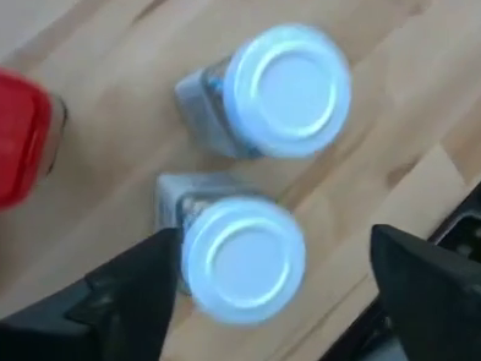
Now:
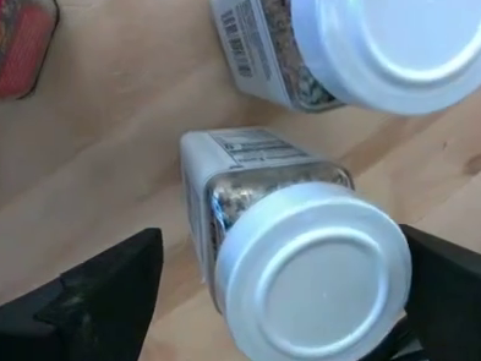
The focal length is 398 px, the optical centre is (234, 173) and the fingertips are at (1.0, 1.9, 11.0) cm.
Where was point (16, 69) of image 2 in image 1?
[49, 157]
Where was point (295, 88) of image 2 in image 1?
[237, 145]
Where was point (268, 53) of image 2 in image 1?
[218, 123]
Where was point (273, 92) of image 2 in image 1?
[225, 148]
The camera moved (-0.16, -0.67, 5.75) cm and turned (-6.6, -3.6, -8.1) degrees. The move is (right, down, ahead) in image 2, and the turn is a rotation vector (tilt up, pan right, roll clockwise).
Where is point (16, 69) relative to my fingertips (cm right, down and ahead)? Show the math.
Same point in image 1: (49, 157)
Lens distortion: small
Without the rotation = (49, 157) rotated by (6.6, 3.6, 8.1) degrees = (83, 88)
Disparity in x = 83 − 16 = 67 px
Pixels from centre = 83 − 234 = -151 px
Depth = (focal length × move right − pixels from centre × move ahead) / disparity = (398 × (-0.16) − (-151) × 5.75) / 67 = (-63.68 − (-868.25)) / 67 = 804.57 / 67 = 12.0 cm
Right of the camera = (x − centre x) × depth / focal length = (16 − 234) × 12.0 / 398 = -6.6 cm
Down from the camera = (y − centre y) × depth / focal length = (69 − 173) × 12.0 / 398 = -3.1 cm
From the fingertips = (right, down, depth) − fingertips = (-6.6, -3.1, 12.0) − (1.0, 1.9, 11.0) = (-7.6, -5.0, 1.0) cm
Between the fingers? no
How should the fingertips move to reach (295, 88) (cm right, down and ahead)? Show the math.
Same point in image 1: (237, 145)
Lens distortion: small
Without the rotation = (237, 145) rotated by (6.6, 3.6, 8.1) degrees = (269, 101)
Disparity in x = 269 − 295 = -26 px
Pixels from centre = 269 − 234 = 35 px
Depth = (focal length × move right − pixels from centre × move ahead) / disparity = (398 × (-0.16) − 35 × 5.75) / (-26) = (-63.68 − 201.25) / (-26) = -264.93 / (-26) = 10.2 cm
Right of the camera = (x − centre x) × depth / focal length = (295 − 234) × 10.2 / 398 = 1.6 cm
Down from the camera = (y − centre y) × depth / focal length = (88 − 173) × 10.2 / 398 = -2.2 cm
From the fingertips = (right, down, depth) − fingertips = (1.6, -2.2, 10.2) − (1.0, 1.9, 11.0) = (0.6, -4.1, -0.8) cm
Between the fingers? no
